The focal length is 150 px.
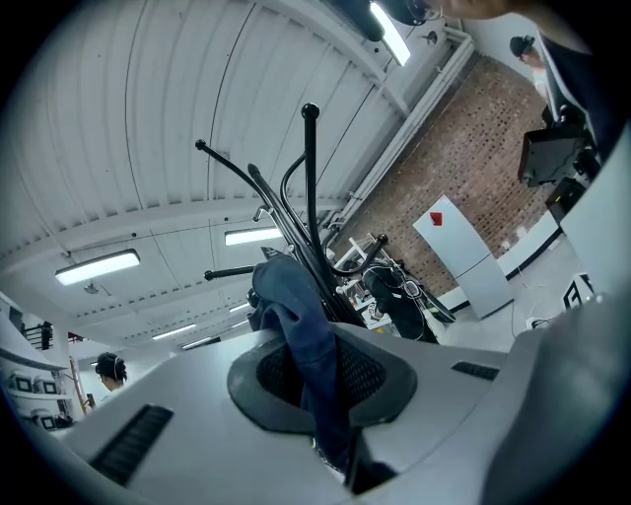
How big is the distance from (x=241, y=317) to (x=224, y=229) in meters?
4.290

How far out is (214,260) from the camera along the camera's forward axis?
228.9 centimetres

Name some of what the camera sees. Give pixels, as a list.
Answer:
- cap (295, 317)

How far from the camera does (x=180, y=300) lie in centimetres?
223.8

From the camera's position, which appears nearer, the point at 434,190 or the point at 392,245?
the point at 434,190

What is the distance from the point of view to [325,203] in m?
2.585

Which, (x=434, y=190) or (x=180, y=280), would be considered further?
(x=180, y=280)

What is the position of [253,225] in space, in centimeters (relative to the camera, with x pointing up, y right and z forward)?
(37.9, -95.1, 218.9)

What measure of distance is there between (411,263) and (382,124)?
2347 mm

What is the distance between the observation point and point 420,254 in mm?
2194

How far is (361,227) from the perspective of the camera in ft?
9.630

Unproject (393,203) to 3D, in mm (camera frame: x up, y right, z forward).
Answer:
(801, 1358, 2346)

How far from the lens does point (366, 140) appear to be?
6.428 ft

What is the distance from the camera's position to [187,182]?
3.777 feet

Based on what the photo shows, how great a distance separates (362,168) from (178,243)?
317.3cm

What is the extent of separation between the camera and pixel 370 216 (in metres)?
2.735

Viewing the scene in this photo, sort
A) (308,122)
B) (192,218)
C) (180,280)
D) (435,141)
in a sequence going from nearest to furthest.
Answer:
(308,122) < (192,218) < (435,141) < (180,280)

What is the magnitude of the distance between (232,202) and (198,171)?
519 millimetres
